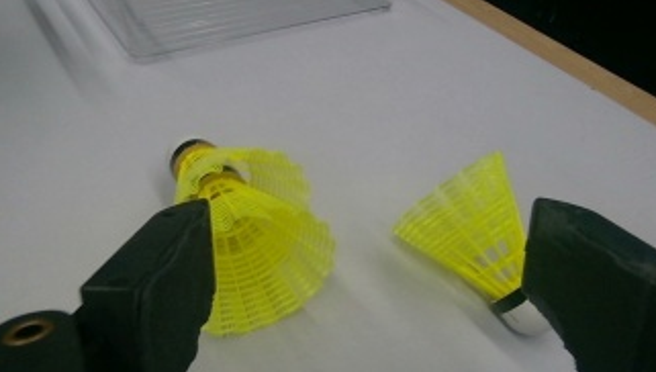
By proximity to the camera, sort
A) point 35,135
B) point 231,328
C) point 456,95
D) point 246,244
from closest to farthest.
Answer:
1. point 231,328
2. point 246,244
3. point 35,135
4. point 456,95

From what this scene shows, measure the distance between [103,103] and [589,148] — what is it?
0.335 meters

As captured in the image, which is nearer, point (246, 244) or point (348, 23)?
point (246, 244)

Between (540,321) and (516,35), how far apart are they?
371 millimetres

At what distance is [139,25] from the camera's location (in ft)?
1.132

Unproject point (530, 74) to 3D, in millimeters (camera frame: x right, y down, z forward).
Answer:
(177, -97, 388)

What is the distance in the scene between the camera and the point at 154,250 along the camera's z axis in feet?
0.235

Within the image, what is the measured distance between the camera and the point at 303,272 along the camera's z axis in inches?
7.78

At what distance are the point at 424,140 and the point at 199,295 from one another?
0.792 ft

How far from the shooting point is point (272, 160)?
0.640 ft

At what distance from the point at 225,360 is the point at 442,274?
0.372 feet

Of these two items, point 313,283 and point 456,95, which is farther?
point 456,95

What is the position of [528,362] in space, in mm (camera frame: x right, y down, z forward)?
(91, 80, 199)

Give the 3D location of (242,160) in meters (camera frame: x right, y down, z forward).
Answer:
(-0.039, -0.012, 0.203)

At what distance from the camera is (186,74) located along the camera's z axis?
312 mm

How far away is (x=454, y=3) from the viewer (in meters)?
0.505

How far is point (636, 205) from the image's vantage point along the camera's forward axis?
287 mm

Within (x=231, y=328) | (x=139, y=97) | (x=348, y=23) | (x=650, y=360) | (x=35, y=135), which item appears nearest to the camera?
(x=650, y=360)

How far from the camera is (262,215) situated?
0.642 feet

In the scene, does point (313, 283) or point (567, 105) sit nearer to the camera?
point (313, 283)

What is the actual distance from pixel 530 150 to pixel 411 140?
87 mm

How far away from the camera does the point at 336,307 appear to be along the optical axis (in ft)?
0.668

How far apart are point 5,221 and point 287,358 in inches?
5.84
